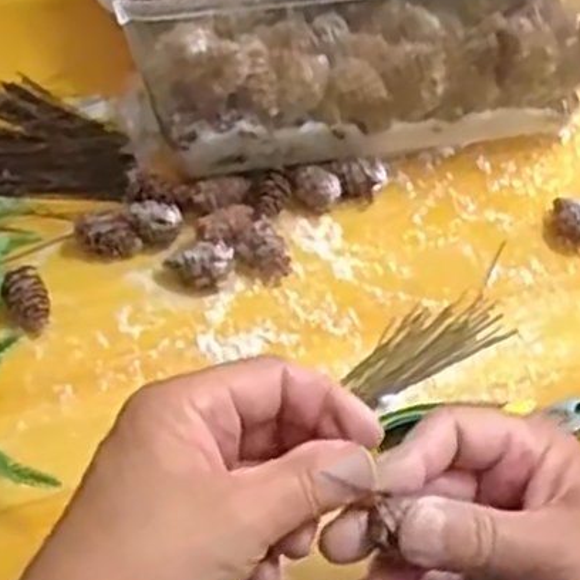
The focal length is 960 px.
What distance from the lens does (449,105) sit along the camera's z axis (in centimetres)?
55.3

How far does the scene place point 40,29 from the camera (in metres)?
0.657

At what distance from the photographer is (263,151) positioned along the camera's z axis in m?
0.542

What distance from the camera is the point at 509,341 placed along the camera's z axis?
49.7 centimetres

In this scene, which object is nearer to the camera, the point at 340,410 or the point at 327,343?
the point at 340,410

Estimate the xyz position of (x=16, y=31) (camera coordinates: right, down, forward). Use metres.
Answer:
(-0.180, -0.171, 0.659)

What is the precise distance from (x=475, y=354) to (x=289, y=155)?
161 mm

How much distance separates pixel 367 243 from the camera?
1.775 feet

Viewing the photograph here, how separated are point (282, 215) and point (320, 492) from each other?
261 mm

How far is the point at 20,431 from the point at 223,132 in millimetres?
189

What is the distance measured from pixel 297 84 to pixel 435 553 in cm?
28.4

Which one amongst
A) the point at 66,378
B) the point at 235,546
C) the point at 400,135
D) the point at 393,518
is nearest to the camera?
the point at 235,546

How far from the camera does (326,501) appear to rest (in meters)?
0.319

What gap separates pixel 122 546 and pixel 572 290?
1.034ft

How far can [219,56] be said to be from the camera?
0.493 metres

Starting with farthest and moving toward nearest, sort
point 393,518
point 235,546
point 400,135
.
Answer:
1. point 400,135
2. point 393,518
3. point 235,546

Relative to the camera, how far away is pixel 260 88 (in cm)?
51.7

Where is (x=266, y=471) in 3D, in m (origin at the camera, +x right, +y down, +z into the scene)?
(-0.007, 0.060, 0.317)

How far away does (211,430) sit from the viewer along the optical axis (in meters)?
0.324

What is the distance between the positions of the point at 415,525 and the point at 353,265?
22.3 centimetres

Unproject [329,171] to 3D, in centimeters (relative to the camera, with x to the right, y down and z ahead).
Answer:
(2.3, -6.8, 55.0)

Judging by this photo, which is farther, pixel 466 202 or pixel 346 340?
pixel 466 202
